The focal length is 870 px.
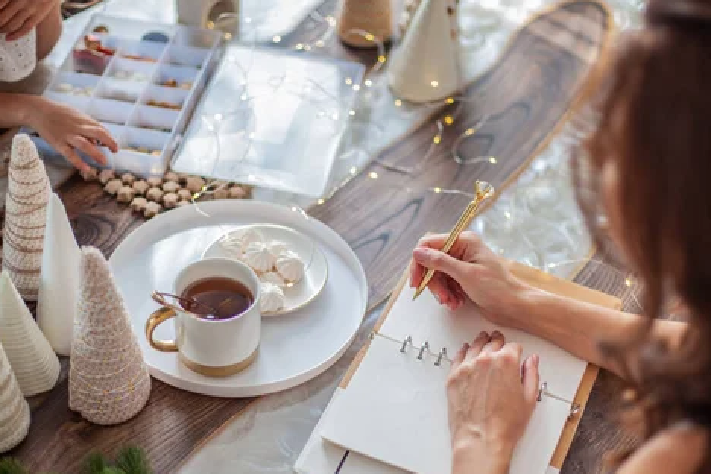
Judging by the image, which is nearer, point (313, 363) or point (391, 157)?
point (313, 363)

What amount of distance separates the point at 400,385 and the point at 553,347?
0.19 meters

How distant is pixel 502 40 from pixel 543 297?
0.61 meters

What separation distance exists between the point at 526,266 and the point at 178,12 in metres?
0.73

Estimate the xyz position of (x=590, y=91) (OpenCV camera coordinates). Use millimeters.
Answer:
(175, -108, 650)

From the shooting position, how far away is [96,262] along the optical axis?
0.80 m

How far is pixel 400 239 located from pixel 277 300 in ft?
0.69

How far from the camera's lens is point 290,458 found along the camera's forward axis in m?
0.91

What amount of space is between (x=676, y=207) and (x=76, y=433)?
643 mm

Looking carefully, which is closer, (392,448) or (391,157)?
(392,448)

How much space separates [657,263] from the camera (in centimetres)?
60

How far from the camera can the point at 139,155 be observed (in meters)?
1.19

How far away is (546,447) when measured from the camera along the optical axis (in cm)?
91

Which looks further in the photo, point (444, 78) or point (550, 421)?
point (444, 78)

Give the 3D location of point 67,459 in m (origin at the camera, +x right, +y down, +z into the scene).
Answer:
(-0.29, 0.23, 0.88)

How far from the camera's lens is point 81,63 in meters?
1.35

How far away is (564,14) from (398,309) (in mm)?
754

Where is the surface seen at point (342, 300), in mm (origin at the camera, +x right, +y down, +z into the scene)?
(-16, 78, 1071)

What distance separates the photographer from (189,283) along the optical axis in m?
0.95

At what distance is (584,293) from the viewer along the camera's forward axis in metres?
1.07

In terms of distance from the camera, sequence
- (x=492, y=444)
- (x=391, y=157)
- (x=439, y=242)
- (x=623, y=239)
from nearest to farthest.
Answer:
1. (x=623, y=239)
2. (x=492, y=444)
3. (x=439, y=242)
4. (x=391, y=157)

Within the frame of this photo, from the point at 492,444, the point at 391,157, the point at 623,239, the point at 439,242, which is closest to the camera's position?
the point at 623,239

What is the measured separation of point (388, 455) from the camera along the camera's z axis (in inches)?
35.0
